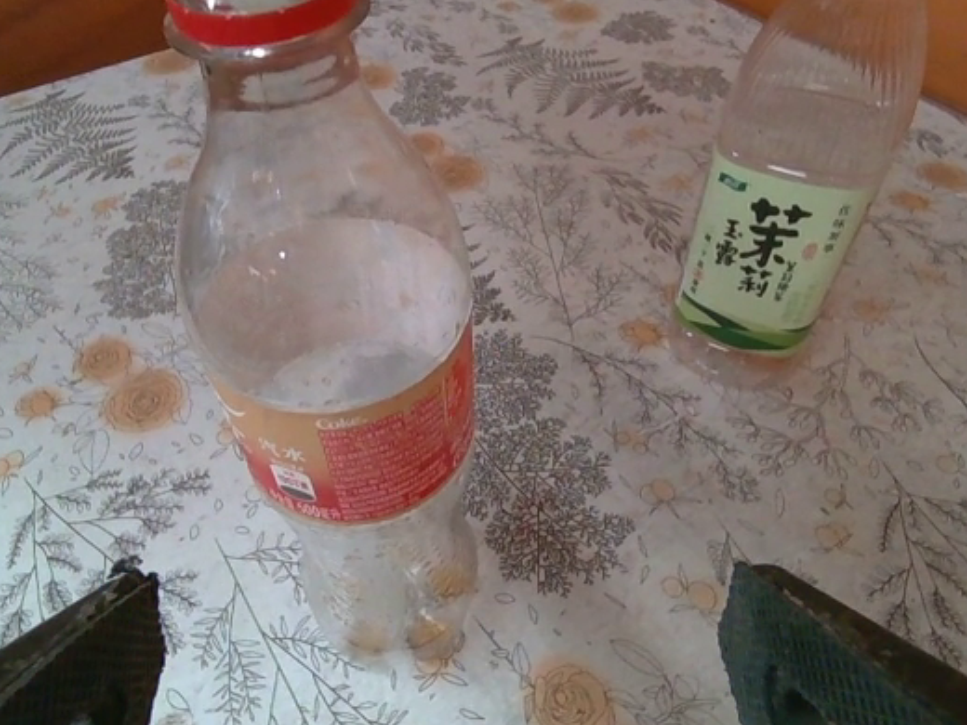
Would the right arm have the shorter reach to the green-yellow label located at x=770, y=240, if arms stood at the photo's left and right edges? Answer: yes
Would pushing the green-yellow label located at x=770, y=240 toward the gripper mean moving it rightward in the camera's view? Answer: no
